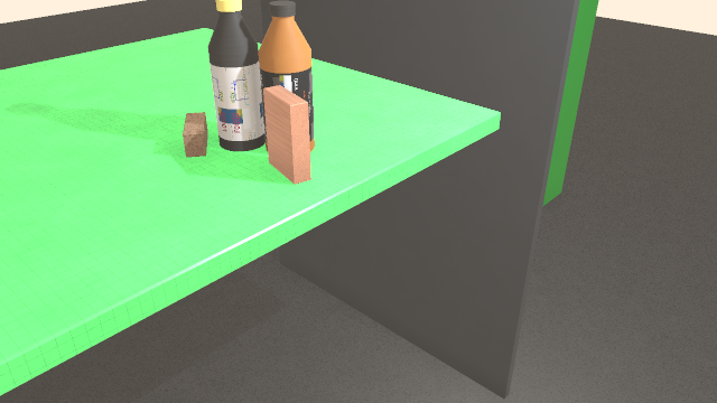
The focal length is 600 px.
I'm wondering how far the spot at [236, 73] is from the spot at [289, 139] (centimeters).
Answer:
12.3cm
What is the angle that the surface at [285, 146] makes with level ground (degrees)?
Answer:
90°
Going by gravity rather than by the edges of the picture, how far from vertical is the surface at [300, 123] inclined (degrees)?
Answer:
0°
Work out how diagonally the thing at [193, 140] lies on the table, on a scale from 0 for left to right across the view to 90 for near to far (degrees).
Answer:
79°
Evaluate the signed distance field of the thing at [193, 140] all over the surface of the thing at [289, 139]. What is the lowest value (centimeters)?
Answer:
8.5cm
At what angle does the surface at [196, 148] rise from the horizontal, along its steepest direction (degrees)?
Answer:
90°
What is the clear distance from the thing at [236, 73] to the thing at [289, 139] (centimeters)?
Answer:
4.7cm
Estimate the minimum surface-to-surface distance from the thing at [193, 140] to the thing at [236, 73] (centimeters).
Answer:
1.6cm
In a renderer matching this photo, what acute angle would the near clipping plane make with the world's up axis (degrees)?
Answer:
30°
